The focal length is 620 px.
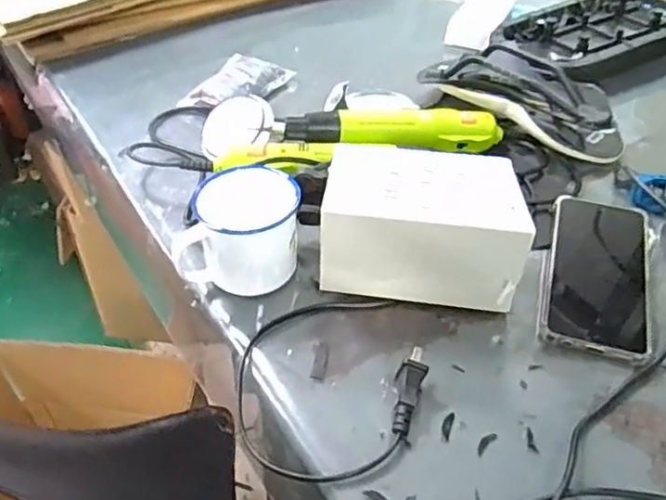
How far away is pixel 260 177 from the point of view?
1.688 feet

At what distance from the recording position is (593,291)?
0.537 m

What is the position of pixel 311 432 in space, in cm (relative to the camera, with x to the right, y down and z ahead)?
(-1.6, 13.0, 44.8)

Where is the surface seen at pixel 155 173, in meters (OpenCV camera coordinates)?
(-0.194, -0.083, 0.663)

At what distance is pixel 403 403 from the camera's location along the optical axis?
446mm

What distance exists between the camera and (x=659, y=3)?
90.8 centimetres

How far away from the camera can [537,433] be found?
17.60 inches

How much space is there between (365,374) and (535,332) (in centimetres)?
14.3

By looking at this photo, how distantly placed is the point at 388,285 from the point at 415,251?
0.043 m

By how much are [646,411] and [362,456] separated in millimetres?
210

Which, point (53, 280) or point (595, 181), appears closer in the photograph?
point (595, 181)

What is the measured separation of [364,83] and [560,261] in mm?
377

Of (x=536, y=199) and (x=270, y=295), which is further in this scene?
(x=536, y=199)

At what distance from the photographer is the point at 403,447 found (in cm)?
43.8

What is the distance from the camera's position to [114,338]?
133.1cm

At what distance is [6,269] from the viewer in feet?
5.451

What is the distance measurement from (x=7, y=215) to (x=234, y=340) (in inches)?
62.14

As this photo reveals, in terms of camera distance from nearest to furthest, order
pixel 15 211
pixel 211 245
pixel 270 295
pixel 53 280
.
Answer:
pixel 211 245 < pixel 270 295 < pixel 53 280 < pixel 15 211

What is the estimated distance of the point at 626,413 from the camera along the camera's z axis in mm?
466

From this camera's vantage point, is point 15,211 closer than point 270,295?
No

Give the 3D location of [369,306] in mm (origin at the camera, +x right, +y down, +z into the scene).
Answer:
(30, 47, 529)

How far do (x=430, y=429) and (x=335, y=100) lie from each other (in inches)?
15.69

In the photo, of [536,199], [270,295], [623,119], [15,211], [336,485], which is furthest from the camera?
[15,211]
